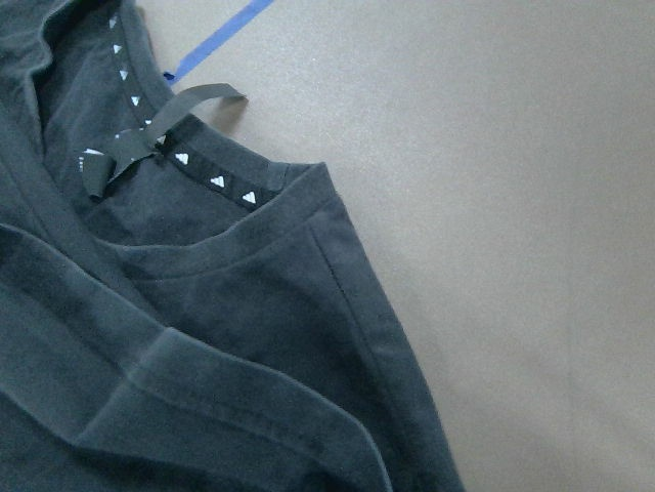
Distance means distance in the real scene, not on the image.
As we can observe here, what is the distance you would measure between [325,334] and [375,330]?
0.061ft

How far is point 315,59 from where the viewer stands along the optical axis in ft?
0.747

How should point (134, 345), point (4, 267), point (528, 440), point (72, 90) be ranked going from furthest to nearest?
1. point (72, 90)
2. point (4, 267)
3. point (134, 345)
4. point (528, 440)

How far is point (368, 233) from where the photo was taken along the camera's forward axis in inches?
7.53

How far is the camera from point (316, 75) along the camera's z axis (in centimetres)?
22.5

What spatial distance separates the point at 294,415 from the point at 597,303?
11.0cm

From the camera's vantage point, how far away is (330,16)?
23.5cm

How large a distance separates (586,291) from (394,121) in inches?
4.00

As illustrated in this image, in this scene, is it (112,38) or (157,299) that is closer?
(157,299)

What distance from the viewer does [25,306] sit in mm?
200

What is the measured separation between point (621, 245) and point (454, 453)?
9.3cm

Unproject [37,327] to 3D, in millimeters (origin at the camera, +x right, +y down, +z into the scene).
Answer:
(-120, 34, 195)

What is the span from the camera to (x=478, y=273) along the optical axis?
6.90 inches

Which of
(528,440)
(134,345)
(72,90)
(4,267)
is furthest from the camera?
(72,90)

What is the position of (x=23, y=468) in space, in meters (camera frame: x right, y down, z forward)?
(-0.117, 0.086, 0.180)

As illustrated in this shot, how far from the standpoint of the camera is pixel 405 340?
0.167 m

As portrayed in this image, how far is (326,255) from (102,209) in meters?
0.116

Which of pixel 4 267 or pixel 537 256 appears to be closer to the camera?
pixel 537 256

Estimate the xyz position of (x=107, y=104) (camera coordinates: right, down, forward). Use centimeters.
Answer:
(-11.5, -7.3, 24.7)

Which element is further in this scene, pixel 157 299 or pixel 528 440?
pixel 157 299

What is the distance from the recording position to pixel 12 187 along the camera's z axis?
0.228 m

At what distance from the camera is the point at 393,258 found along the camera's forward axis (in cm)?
18.5

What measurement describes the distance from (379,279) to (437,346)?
33 millimetres
